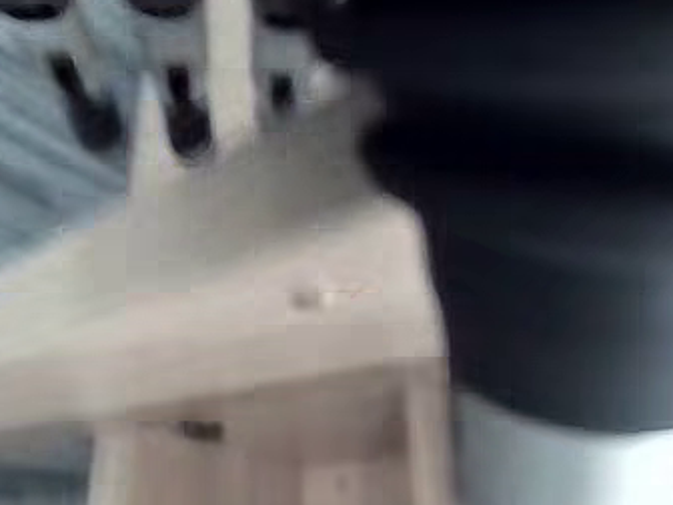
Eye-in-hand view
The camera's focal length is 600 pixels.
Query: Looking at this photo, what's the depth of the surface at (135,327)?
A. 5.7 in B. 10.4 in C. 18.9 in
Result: A
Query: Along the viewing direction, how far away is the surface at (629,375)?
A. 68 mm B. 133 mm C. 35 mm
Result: A
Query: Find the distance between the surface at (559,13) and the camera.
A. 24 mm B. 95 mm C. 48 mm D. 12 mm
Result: C
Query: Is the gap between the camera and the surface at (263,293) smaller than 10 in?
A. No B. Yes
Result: B
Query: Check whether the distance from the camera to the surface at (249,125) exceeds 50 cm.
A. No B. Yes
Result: A
